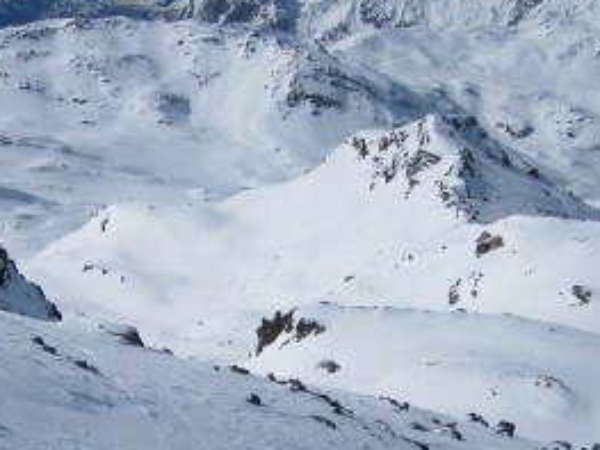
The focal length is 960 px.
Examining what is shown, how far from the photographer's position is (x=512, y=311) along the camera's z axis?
65.0 meters

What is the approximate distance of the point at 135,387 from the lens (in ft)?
64.4

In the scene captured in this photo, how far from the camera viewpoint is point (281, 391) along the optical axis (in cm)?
2329

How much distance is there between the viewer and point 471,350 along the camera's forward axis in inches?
1770

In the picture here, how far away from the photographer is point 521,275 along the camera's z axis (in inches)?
2757

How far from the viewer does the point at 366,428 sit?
21.5 metres
